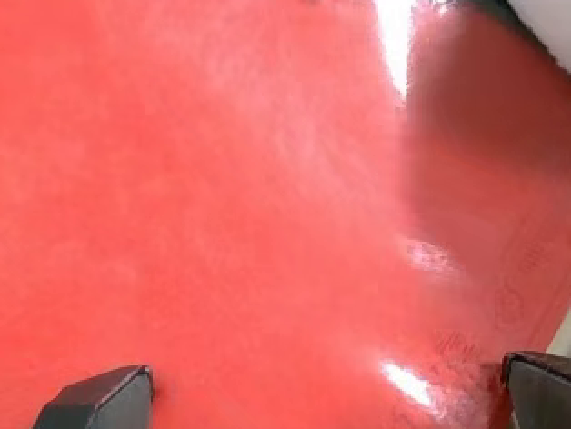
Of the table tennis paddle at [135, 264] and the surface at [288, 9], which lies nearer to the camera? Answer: the table tennis paddle at [135, 264]
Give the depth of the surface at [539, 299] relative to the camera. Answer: 0.120 m
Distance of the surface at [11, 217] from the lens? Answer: 0.118 m
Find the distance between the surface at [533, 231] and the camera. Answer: 0.125 m
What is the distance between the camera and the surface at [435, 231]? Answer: 0.124 m
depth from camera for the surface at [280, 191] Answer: 0.125 m
